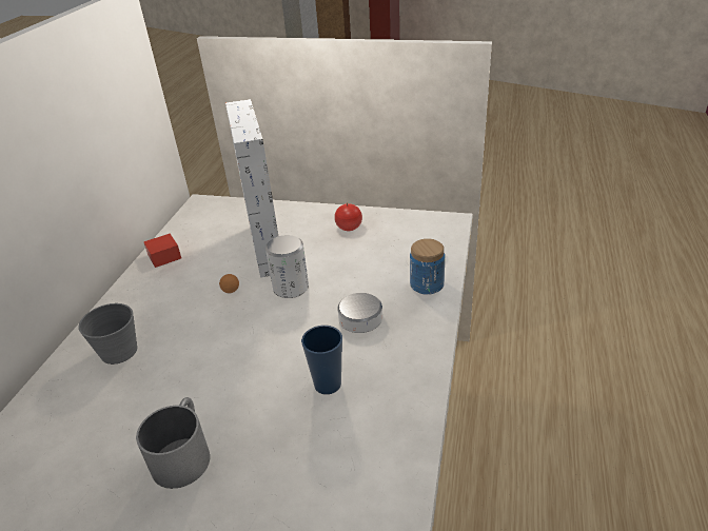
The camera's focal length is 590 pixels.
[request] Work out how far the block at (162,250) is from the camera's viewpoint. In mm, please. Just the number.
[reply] 1311
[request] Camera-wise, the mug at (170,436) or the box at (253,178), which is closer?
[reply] mug
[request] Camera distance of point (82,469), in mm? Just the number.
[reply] 912
